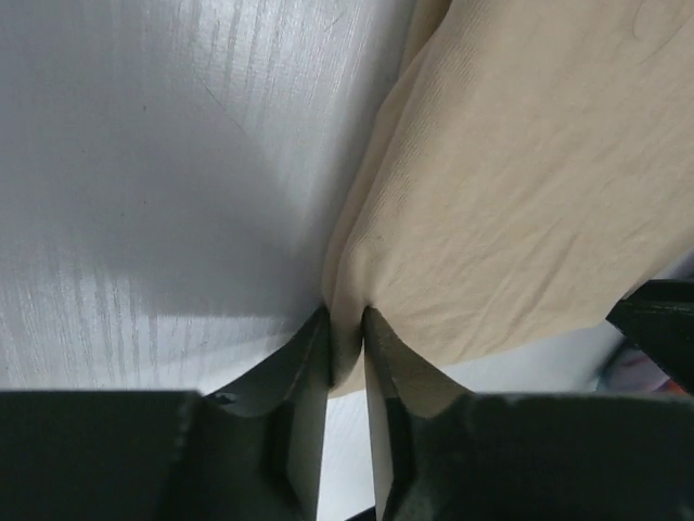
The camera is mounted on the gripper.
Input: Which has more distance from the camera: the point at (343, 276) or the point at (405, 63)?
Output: The point at (343, 276)
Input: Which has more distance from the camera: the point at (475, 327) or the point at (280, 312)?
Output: The point at (475, 327)
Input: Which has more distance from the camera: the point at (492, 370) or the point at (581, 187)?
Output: The point at (492, 370)
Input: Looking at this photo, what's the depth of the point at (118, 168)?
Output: 86 mm
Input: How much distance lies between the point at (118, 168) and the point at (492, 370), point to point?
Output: 245 mm
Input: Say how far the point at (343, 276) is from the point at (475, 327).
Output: 86 mm
